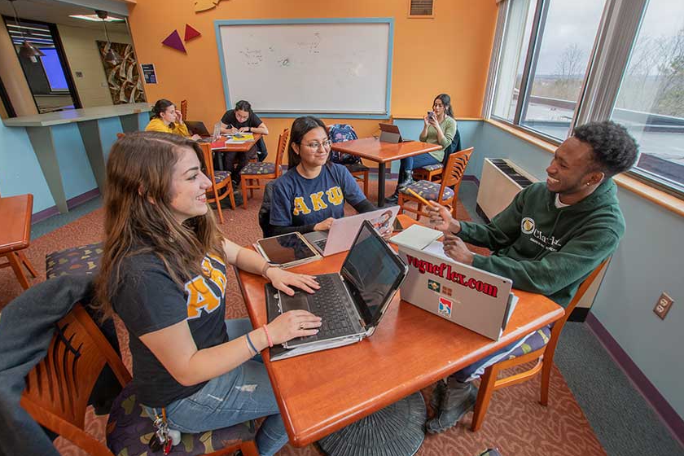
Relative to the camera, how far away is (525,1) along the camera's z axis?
3.61 meters

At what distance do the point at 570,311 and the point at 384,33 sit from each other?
14.3 feet

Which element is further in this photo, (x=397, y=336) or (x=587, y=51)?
(x=587, y=51)

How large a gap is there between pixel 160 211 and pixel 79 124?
4165 mm

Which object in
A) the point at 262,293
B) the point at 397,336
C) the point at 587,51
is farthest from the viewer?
the point at 587,51

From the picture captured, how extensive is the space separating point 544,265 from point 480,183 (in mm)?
2665

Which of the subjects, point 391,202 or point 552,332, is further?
point 391,202

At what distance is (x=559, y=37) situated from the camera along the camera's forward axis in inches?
115

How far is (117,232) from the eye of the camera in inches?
31.4

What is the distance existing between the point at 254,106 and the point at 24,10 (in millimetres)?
3743

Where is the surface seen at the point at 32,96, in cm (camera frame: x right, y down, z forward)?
(-555, -236, 584)

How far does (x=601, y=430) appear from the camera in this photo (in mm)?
1392

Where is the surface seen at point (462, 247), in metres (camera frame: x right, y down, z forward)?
(0.44, 0.07, 1.16)

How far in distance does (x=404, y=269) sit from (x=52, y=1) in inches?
215

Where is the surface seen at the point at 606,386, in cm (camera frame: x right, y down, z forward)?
(134, 80, 159)

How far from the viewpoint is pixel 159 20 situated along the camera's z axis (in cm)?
463

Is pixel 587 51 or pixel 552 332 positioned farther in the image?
pixel 587 51

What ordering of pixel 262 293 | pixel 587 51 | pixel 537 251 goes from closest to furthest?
1. pixel 262 293
2. pixel 537 251
3. pixel 587 51

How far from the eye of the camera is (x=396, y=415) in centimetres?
141

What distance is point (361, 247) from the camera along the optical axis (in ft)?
3.35

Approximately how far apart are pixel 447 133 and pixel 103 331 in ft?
11.7

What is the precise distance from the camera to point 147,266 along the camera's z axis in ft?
2.48

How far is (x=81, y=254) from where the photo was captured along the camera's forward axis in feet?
6.18
